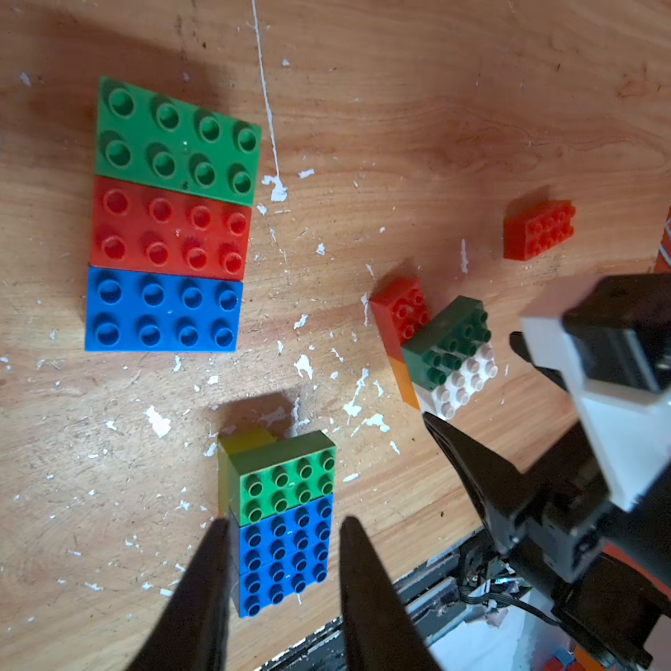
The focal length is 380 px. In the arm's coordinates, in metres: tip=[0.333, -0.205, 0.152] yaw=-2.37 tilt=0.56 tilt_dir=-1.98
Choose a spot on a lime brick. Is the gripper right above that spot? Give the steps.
Lime brick: at (273, 476)
Where the gripper would land: (163, 365)
Offset right in the picture ≈ 0.045 m
Offset up in the picture ≈ -0.058 m
Picture right, in the arm's axes = (cos(yaw), sin(yaw)) = (cos(-2.37), sin(-2.37)) = (-0.717, -0.697)
Picture up, in the arm's axes = (-sin(yaw), cos(yaw)) = (0.697, -0.717)
Move = offset right × picture right + offset up × picture up = 0.045 × (-0.717, -0.697) + (-0.058) × (0.697, -0.717) = (-0.073, 0.010) m
New position = tip + move = (0.333, -0.205) + (-0.073, 0.010) = (0.260, -0.195) m
Length of the move = √((-0.073)² + 0.010²) = 0.074 m
Lined up (within 0.02 m)? 0.074 ≥ 0.02, so no
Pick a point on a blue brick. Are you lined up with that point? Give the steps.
Blue brick: at (146, 313)
Where the gripper would land: (163, 365)
Offset right in the picture ≈ -0.014 m
Offset up in the picture ≈ 0.037 m
Picture right, in the arm's axes = (cos(yaw), sin(yaw)) = (cos(-2.37), sin(-2.37)) = (-0.717, -0.697)
Picture up, in the arm's axes = (-sin(yaw), cos(yaw)) = (0.697, -0.717)
Move = offset right × picture right + offset up × picture up = -0.014 × (-0.717, -0.697) + 0.037 × (0.697, -0.717) = (0.036, -0.017) m
New position = tip + move = (0.333, -0.205) + (0.036, -0.017) = (0.369, -0.222) m
Length of the move = √(0.036² + (-0.017)²) = 0.040 m
Lined up (within 0.02 m)? 0.040 ≥ 0.02, so no
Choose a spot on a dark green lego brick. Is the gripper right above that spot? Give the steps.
Dark green lego brick: at (169, 145)
Where the gripper would land: (163, 365)
Offset right in the picture ≈ 0.001 m
Offset up in the picture ≈ 0.098 m
Picture right, in the arm's axes = (cos(yaw), sin(yaw)) = (cos(-2.37), sin(-2.37)) = (-0.717, -0.697)
Picture up, in the arm's axes = (-sin(yaw), cos(yaw)) = (0.697, -0.717)
Move = offset right × picture right + offset up × picture up = 0.001 × (-0.717, -0.697) + 0.098 × (0.697, -0.717) = (0.068, -0.071) m
New position = tip + move = (0.333, -0.205) + (0.068, -0.071) = (0.401, -0.276) m
Length of the move = √(0.068² + (-0.071)²) = 0.098 m
Lined up (within 0.02 m)? 0.098 ≥ 0.02, so no
